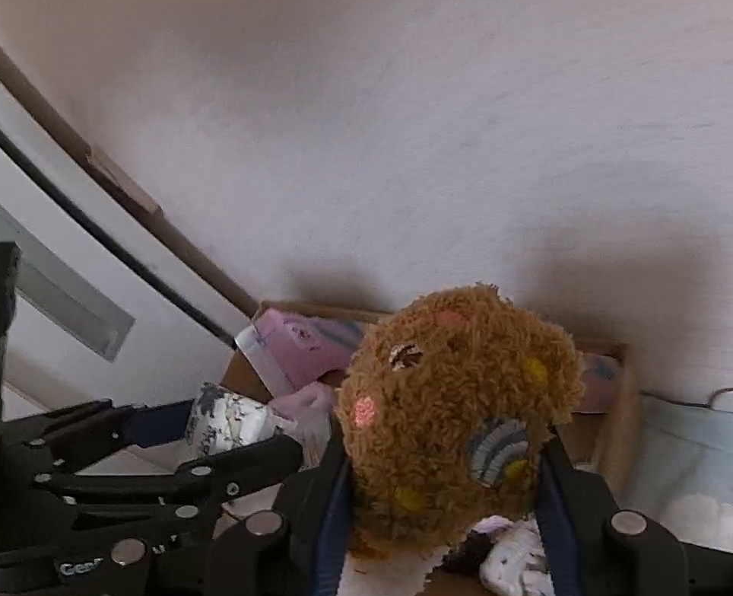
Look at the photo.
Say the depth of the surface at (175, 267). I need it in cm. Close to 46.6 cm.
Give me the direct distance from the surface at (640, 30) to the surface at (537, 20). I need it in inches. The distance is about 1.4 in.
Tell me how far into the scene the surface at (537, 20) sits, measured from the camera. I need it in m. Approximately 0.129 m.
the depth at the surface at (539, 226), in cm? The surface at (539, 226) sits about 21.2 cm away.
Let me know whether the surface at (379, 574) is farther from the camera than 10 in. no
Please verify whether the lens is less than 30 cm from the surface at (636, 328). yes
